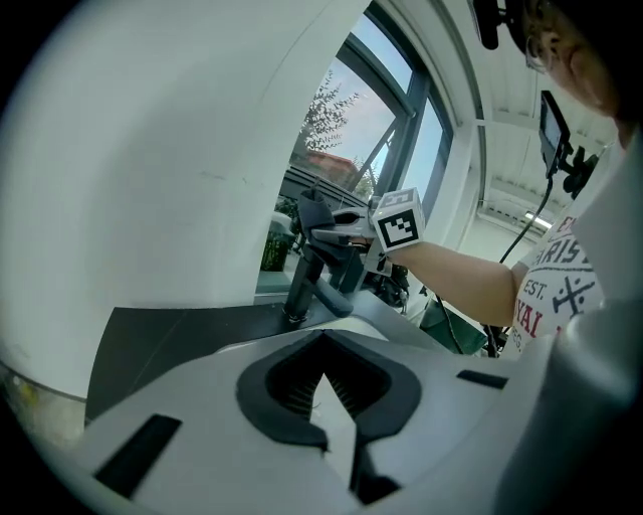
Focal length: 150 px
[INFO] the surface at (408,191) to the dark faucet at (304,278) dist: 0.257 m
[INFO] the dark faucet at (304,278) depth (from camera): 0.322 m
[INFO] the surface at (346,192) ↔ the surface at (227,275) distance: 0.672 m
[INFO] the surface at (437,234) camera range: 1.364 m
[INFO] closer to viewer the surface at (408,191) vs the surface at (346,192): the surface at (408,191)
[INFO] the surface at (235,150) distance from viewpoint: 0.222 m
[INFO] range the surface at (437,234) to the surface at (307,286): 1.658 m
